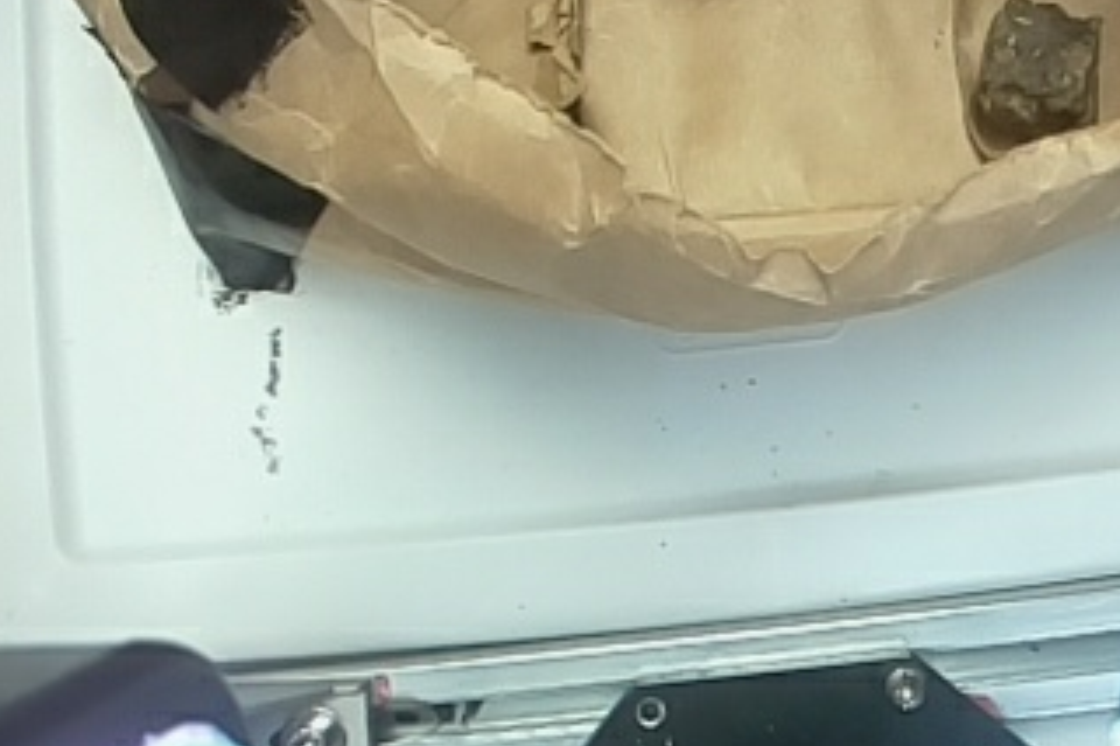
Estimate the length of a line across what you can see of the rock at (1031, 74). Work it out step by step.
Actual span ≈ 2.8 cm
Edges: (979, 72), (1098, 78)
Span in the image = √((1098 − 979)² + (78 − 72)²) = 119 px
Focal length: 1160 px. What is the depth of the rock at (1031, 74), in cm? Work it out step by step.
Distance = focal length × actual span ÷ span in the image = 1160 × 2.8 ÷ 119 = 27.3 cm
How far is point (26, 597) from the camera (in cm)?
29.2
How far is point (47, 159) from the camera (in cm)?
30.2
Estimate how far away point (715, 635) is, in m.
0.290
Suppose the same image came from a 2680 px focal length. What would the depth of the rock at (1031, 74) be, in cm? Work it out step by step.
Distance = focal length × actual span ÷ span in the image = 2680 × 2.8 ÷ 119 = 63.1 cm
